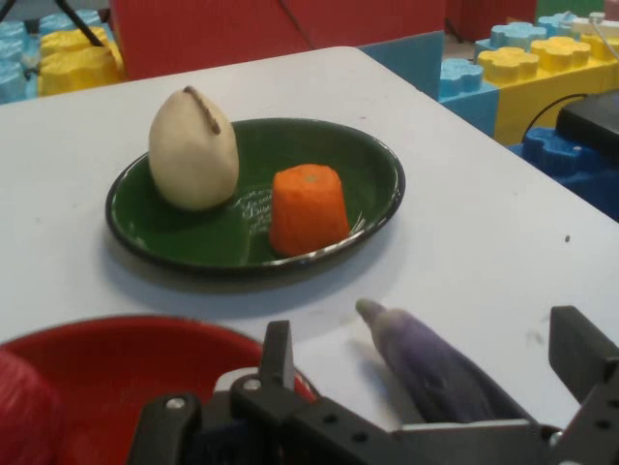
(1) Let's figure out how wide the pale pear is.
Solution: 6.4 cm
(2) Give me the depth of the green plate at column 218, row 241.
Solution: 43.5 cm
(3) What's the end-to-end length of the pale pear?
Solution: 9.0 cm
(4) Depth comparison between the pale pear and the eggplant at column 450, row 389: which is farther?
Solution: The pale pear
